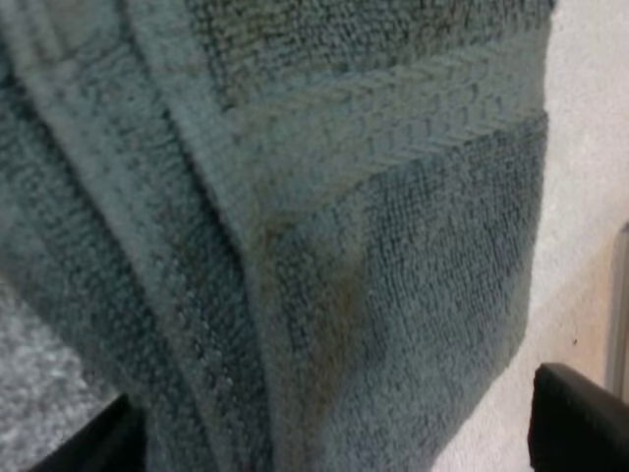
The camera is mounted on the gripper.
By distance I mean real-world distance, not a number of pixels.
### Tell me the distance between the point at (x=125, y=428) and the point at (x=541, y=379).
About 5.7 centimetres.

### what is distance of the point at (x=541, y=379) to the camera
About 8.5 centimetres.

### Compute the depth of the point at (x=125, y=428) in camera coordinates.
About 8.0 centimetres.

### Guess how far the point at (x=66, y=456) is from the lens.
About 7.6 centimetres.

